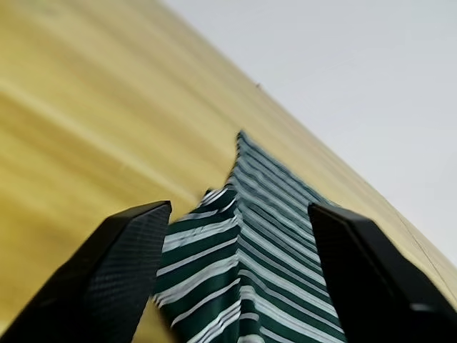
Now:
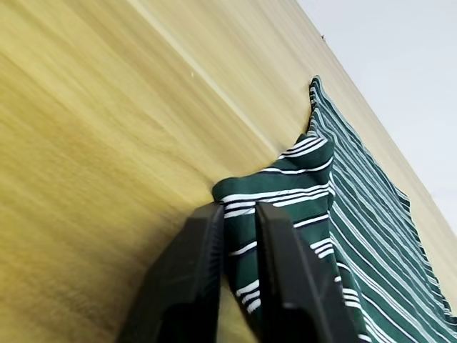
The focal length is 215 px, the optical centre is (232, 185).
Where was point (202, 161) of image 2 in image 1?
hidden
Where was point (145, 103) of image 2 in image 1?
[94, 188]
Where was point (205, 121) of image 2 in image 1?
[141, 189]
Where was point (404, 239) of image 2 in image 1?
hidden
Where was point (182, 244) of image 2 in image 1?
on the gripper
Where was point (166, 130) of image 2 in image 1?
[110, 202]
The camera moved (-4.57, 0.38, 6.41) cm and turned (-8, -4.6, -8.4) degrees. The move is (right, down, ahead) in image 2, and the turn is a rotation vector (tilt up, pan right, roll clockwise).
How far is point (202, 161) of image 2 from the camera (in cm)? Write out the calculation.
In image 1: hidden, so can't triangulate
Depth by eye: about 11.4 cm
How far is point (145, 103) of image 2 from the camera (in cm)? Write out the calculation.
In image 1: (94, 188)
Lens distortion: small
Corrected for the turn = (94, 188) rotated by (8, 4.6, 8.4) degrees = (119, 140)
Shift in y = 140 - 103 = 37 px
Pixels from centre = 140 - 185 = -45 px
Depth = (focal length * move down - pixels from centre * move ahead) / shift = (215 * 0.38 - (-45) * 6.41) / 37 = (81.7 - (-288.45)) / 37 = 370.15 / 37 = 10.0 cm
